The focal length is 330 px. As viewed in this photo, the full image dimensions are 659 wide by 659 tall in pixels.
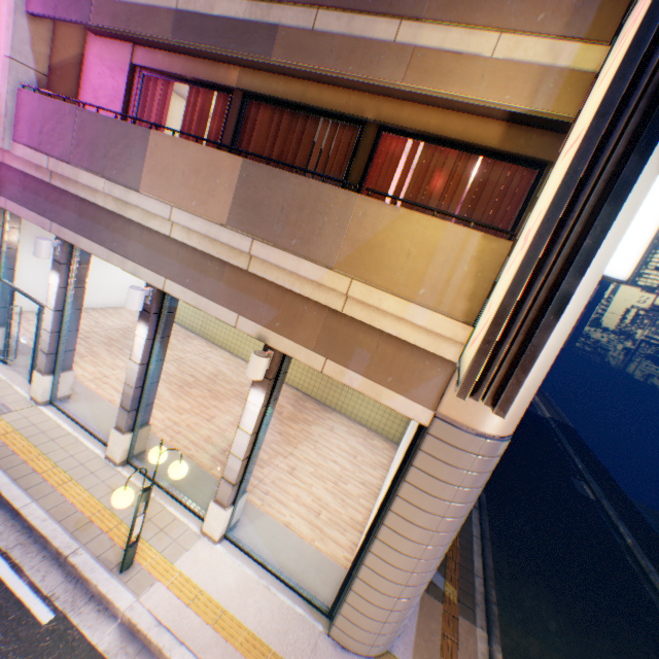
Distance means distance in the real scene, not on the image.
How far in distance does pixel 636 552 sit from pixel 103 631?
15.8 meters

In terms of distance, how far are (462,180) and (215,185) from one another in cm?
406

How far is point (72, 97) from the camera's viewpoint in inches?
313

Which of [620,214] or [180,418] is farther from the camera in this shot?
[180,418]

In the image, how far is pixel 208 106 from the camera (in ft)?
23.5

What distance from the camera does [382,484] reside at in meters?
10.0

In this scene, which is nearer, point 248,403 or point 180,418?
point 248,403

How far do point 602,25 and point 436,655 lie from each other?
30.9ft

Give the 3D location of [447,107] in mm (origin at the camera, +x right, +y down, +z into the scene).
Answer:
(1816, -3417, 5074)

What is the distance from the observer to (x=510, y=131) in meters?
4.89

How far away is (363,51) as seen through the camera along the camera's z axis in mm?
4246

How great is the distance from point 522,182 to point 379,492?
8.49 m

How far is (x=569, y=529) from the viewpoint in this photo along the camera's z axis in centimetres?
1159

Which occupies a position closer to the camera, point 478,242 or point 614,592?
point 478,242

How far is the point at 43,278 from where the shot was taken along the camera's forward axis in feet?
40.3

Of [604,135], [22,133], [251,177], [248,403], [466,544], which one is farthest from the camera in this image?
[466,544]

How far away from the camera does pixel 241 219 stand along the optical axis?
5.21 metres

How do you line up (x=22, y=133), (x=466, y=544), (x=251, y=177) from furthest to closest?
1. (x=466, y=544)
2. (x=22, y=133)
3. (x=251, y=177)

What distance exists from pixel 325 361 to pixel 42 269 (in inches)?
508

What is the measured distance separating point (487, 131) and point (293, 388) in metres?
11.2

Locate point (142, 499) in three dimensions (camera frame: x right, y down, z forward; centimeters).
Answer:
(-291, 265, 513)

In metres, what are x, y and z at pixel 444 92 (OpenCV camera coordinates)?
(1.38, -2.85, 3.96)

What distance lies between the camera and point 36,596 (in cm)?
499
